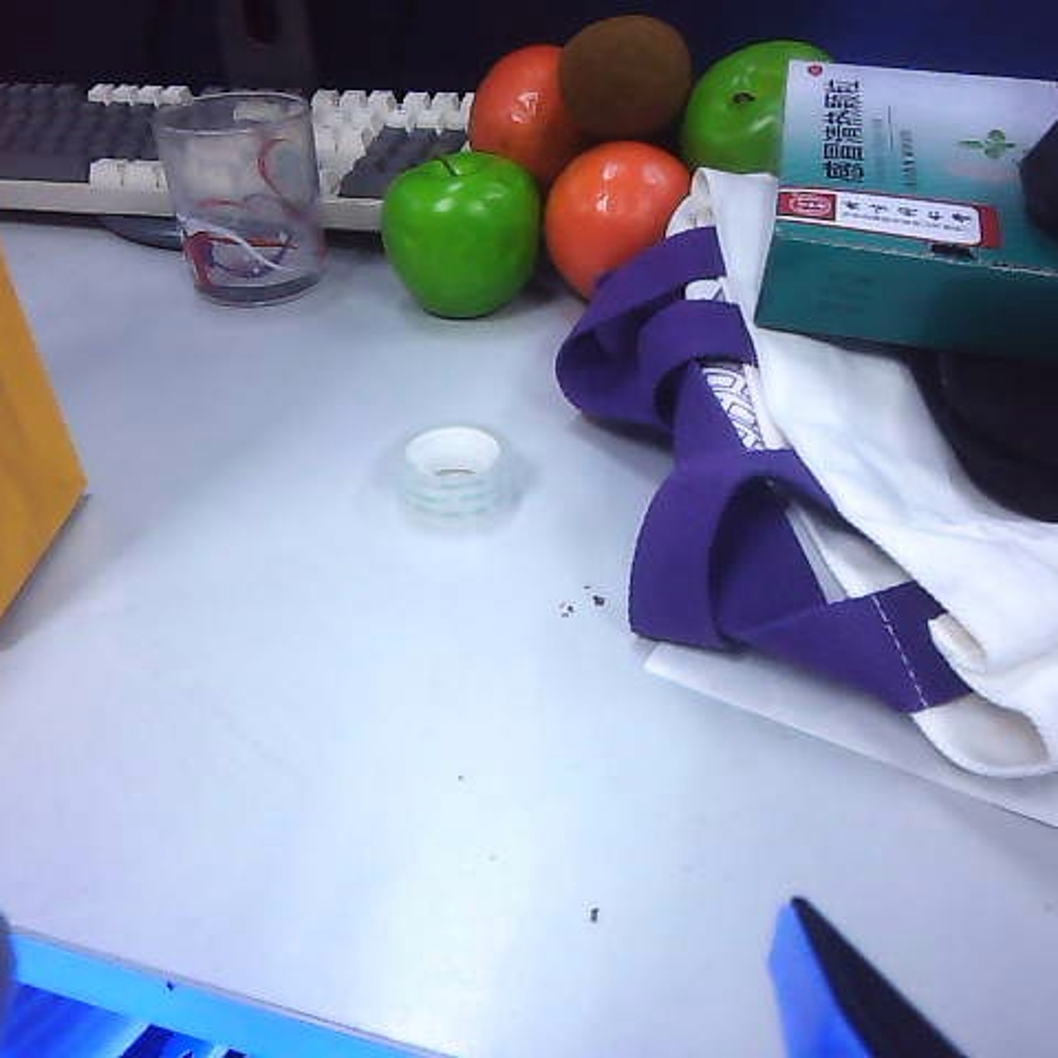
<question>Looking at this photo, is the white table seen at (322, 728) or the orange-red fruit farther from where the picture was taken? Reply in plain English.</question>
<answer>The orange-red fruit is further.</answer>
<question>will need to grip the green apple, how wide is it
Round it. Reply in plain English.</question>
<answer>Close to 0.08 m.</answer>
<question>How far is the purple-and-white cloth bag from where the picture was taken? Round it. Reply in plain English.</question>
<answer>Approximately 0.29 m.</answer>
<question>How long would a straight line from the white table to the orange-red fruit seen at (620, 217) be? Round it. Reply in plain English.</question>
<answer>roughly 0.29 m</answer>
